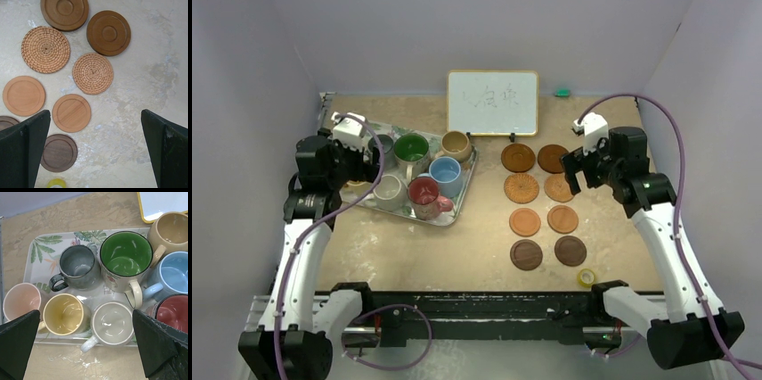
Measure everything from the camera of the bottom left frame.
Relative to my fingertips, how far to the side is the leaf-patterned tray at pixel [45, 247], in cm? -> left 13.7 cm
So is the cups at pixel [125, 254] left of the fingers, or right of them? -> right
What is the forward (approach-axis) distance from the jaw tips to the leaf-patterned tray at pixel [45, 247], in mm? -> 318 mm
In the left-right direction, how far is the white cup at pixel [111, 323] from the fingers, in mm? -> right 51 mm
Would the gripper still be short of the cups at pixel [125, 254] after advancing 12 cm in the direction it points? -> yes
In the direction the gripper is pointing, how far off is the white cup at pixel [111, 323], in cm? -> 9.8 cm
